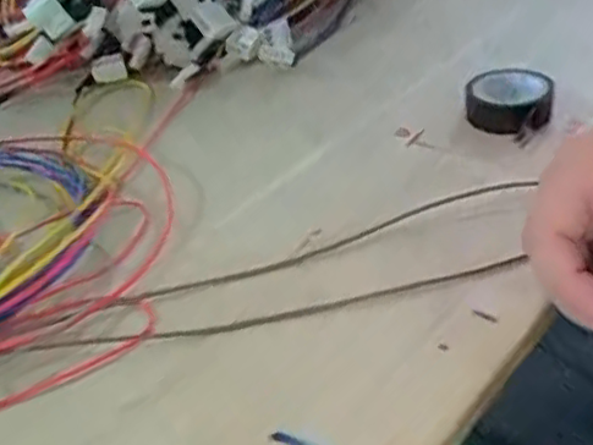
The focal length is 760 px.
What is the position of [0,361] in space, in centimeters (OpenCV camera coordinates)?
(-13.0, 6.1, 33.2)

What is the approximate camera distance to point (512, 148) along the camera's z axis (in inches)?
17.42

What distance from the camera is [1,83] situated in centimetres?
59.8

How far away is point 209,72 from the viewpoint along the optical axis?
0.59 meters

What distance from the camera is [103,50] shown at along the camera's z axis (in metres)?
0.61

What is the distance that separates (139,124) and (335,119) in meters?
0.14

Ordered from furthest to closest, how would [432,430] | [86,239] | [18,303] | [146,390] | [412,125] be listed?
[412,125] > [86,239] > [18,303] > [146,390] > [432,430]

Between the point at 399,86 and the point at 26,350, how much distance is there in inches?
12.41

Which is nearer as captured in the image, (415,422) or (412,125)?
(415,422)

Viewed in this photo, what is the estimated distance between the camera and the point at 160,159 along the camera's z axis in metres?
0.48

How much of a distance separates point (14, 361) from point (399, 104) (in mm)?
301

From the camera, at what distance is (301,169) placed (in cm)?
45.7

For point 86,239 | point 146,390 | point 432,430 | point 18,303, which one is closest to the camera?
point 432,430

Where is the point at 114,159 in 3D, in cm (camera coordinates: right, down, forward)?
(-11.5, -4.0, 47.9)

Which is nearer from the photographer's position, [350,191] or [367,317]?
[367,317]

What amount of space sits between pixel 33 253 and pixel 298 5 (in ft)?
1.15

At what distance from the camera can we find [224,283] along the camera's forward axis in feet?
1.21

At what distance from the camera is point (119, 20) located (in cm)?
59.3

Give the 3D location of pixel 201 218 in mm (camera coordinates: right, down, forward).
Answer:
(-53, -2, 419)

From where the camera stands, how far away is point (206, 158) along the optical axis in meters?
0.47

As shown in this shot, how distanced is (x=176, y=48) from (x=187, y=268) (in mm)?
272

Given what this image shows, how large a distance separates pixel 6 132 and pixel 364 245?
37.4cm

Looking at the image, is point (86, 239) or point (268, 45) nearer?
point (86, 239)
